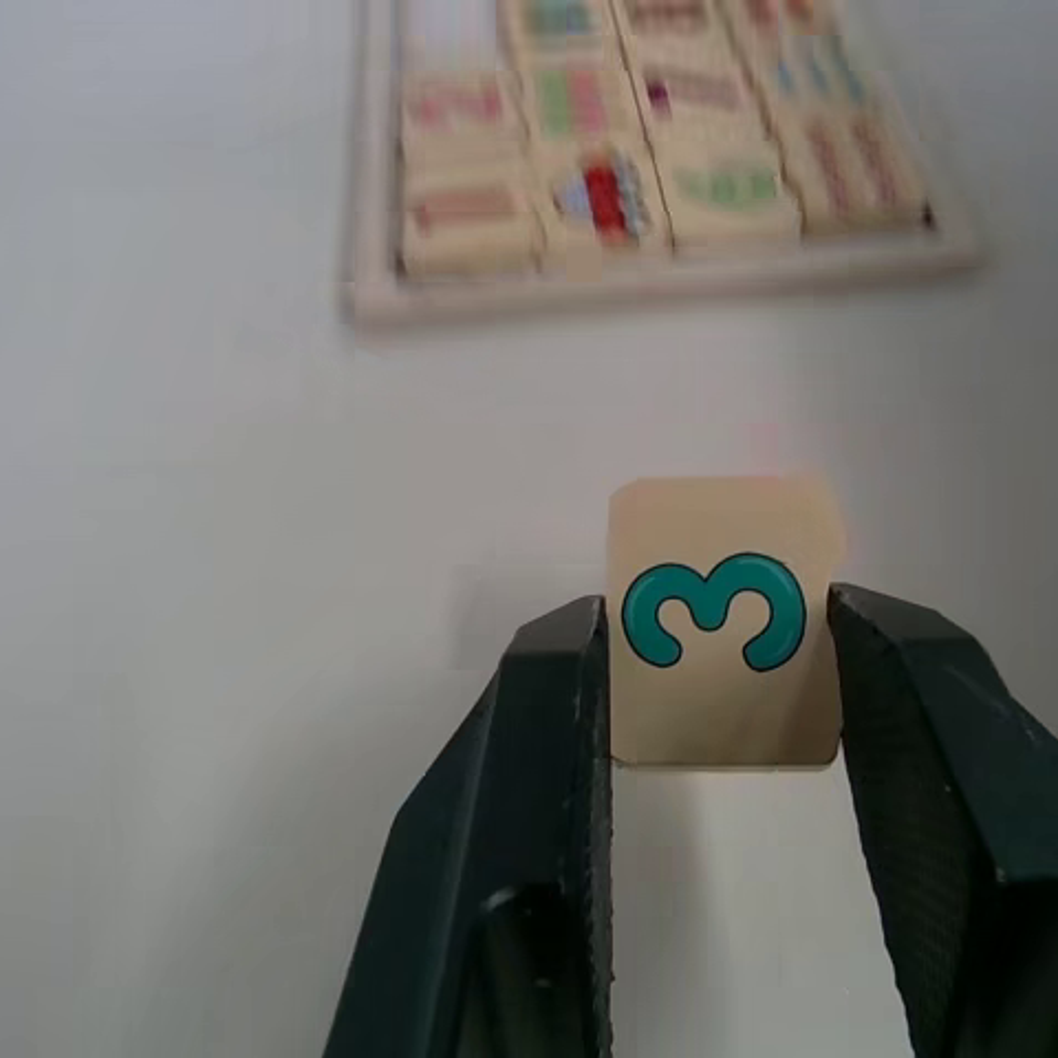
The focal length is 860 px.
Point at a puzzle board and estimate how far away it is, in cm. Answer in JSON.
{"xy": [644, 153], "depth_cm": 19.5}
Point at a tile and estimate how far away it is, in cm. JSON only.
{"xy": [468, 219], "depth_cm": 18.2}
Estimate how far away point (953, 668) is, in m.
0.074
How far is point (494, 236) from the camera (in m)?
0.180
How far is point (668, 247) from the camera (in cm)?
18.1
